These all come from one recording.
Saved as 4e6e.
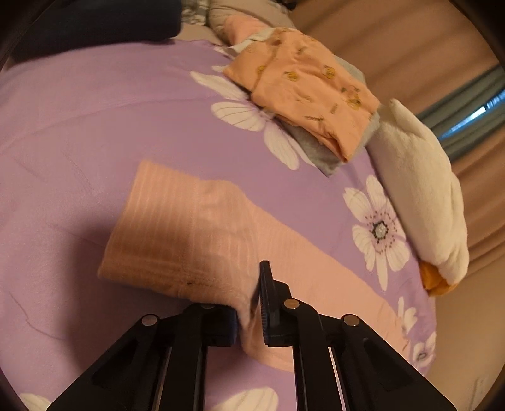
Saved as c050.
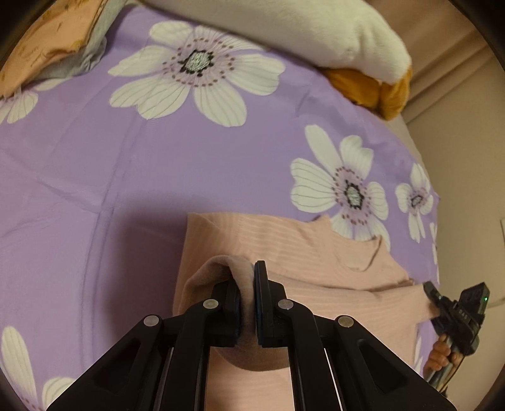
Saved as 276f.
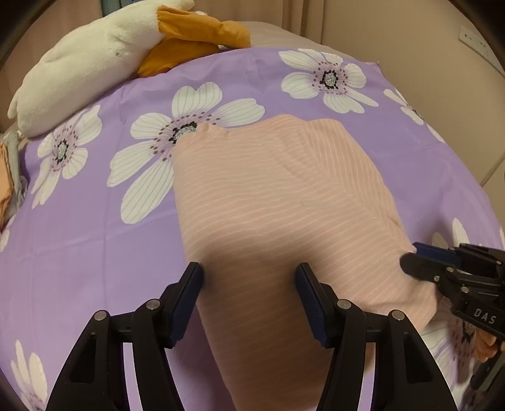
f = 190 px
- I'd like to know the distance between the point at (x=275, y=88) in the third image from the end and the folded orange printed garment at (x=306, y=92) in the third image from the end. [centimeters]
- 5.1 cm
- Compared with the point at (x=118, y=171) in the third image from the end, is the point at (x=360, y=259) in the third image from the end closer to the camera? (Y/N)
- N
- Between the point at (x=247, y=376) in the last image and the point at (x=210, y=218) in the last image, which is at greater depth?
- The point at (x=210, y=218) in the last image
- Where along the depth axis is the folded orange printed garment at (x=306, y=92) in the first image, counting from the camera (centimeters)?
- 25.3 cm
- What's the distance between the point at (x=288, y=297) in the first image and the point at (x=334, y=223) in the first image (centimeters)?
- 20.2 cm
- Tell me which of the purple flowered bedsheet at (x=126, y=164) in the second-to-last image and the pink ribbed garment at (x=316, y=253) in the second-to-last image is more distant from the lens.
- The pink ribbed garment
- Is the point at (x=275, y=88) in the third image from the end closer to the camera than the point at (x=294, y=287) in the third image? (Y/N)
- N
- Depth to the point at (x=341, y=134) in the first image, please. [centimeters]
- 27.0 cm
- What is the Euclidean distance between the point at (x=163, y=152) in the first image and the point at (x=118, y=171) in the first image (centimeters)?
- 4.1 cm
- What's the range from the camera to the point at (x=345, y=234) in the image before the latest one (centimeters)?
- 22.6 cm
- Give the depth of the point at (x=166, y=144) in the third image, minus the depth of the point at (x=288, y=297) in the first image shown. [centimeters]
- 14.4 cm
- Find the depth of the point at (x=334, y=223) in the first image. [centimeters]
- 26.0 cm
